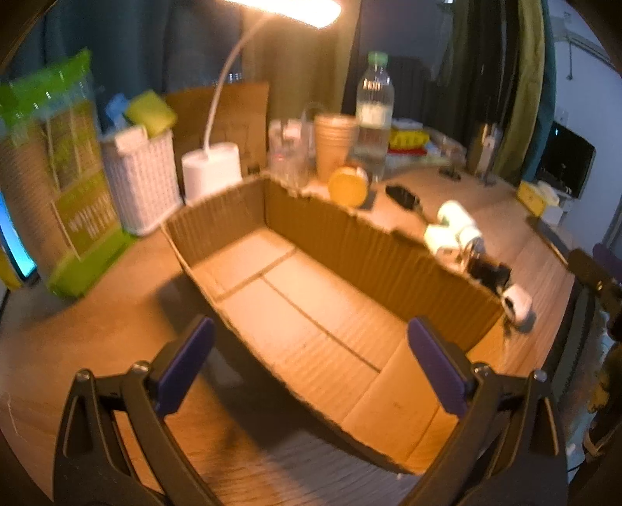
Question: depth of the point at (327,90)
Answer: ~439 mm

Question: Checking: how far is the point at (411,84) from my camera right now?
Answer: ~675 mm

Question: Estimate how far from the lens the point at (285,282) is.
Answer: ~222 mm

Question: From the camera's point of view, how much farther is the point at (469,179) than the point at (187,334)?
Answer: ~395 mm

